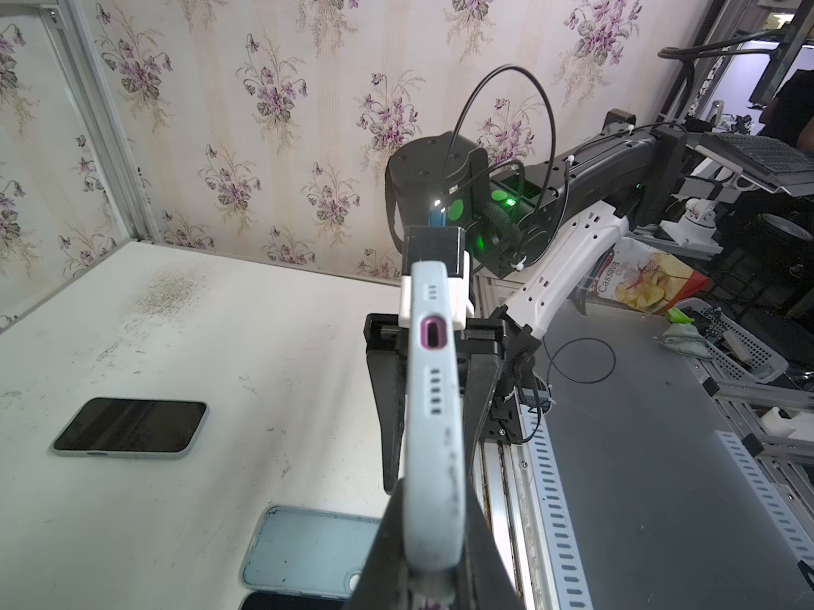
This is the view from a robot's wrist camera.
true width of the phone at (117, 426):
3.0 in
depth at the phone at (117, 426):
17.1 in
